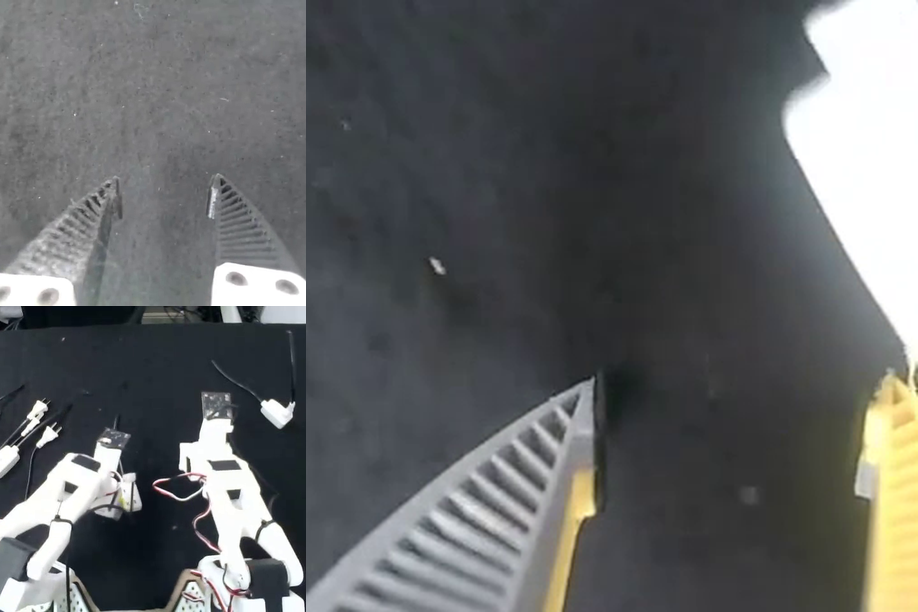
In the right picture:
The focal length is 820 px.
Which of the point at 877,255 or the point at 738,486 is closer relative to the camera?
the point at 877,255

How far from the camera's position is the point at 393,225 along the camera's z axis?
118 millimetres

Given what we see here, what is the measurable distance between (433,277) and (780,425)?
58 mm

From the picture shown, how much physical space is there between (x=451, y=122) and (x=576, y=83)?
0.017m

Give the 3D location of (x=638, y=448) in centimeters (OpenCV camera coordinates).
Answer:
(0.4, 2.3, 13.3)

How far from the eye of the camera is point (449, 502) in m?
0.102

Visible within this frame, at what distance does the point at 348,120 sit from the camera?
111 millimetres

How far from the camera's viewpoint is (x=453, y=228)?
11.7 cm

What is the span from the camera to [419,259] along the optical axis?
4.72 inches

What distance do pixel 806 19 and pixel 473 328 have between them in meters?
0.064

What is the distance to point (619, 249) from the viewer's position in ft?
0.385

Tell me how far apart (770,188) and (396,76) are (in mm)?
51

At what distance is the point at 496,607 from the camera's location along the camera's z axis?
87 millimetres

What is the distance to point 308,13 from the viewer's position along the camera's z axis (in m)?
0.105

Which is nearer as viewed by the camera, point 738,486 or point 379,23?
point 379,23

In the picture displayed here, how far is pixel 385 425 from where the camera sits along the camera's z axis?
0.437 feet

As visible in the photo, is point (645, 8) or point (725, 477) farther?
point (725, 477)

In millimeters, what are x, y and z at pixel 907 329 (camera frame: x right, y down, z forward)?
(44, 4, 120)

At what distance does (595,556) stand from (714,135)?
0.077 meters

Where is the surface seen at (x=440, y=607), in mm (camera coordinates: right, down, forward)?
(-17, 31, 87)
